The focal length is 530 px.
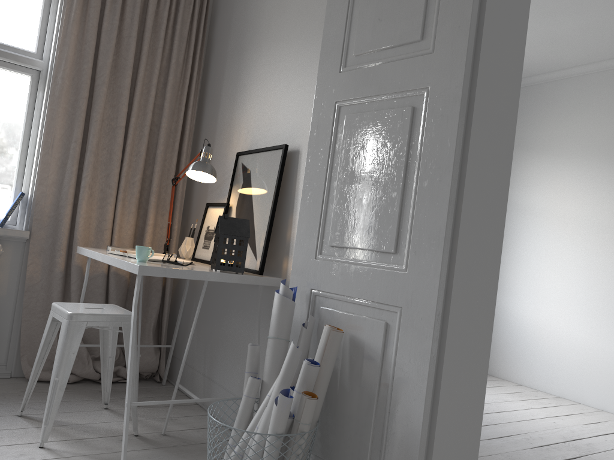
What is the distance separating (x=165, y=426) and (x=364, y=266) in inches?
50.2

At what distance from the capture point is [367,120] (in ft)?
6.22

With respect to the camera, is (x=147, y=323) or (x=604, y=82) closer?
(x=147, y=323)

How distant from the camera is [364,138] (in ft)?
6.22

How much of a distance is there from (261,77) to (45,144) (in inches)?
49.9

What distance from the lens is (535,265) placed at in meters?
4.69

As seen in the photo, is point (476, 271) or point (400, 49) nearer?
point (476, 271)

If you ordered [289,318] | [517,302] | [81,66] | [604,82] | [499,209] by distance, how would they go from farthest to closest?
[517,302], [604,82], [81,66], [289,318], [499,209]

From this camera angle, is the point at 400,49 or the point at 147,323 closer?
the point at 400,49

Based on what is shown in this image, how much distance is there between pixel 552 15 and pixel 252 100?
2.34m

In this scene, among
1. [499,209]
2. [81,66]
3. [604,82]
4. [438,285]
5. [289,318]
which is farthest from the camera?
[604,82]

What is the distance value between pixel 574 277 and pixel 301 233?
10.7 feet

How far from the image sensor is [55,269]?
2.96 meters

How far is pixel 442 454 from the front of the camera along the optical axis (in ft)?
5.36

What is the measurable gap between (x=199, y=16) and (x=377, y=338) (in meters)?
2.62

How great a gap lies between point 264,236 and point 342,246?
0.64m

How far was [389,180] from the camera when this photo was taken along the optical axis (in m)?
1.79

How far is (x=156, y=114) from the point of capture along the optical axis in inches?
131

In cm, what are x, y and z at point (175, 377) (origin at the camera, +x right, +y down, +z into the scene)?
(-81, 91, 326)

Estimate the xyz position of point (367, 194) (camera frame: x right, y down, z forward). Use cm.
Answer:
(21, -12, 186)

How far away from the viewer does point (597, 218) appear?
14.1 feet

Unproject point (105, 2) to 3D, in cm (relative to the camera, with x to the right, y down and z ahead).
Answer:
(-119, -134, 314)

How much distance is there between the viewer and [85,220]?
9.90ft
